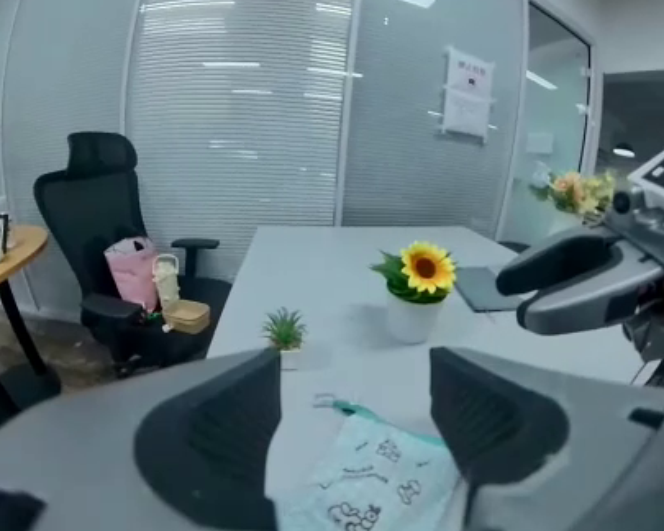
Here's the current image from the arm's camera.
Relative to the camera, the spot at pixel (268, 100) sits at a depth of 38.0 inches.
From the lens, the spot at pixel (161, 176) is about 40.7 inches away.
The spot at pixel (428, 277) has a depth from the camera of 14.4 inches.
